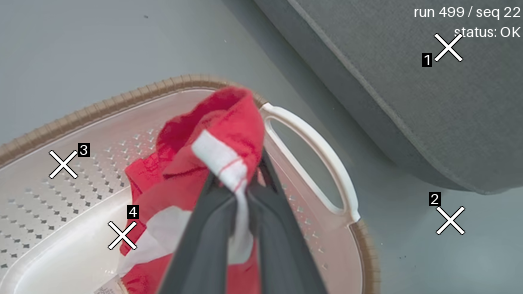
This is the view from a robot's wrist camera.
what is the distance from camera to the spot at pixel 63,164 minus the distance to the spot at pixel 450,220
Roughly -271 mm.
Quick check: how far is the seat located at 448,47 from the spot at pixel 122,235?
Roughly 357 mm in a straight line.
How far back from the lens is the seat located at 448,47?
That's 266 mm.
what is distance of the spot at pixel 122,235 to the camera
Looks like 290 mm.
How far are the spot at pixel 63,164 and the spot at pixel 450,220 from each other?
519 mm
